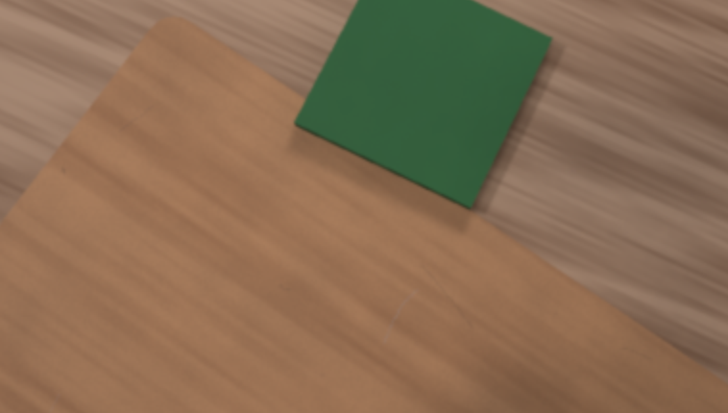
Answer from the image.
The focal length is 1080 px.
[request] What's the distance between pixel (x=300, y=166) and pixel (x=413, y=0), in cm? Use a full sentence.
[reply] Pixel (x=300, y=166) and pixel (x=413, y=0) sit about 6 centimetres from each other.
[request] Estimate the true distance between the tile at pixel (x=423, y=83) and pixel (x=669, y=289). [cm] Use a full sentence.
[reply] The distance separating the tile at pixel (x=423, y=83) and pixel (x=669, y=289) is roughly 9 centimetres.
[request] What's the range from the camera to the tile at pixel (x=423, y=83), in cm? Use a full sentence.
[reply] The camera is separated from the tile at pixel (x=423, y=83) by 32 centimetres.
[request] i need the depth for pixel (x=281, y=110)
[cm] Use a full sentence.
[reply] The range from the camera to pixel (x=281, y=110) is 32 centimetres.
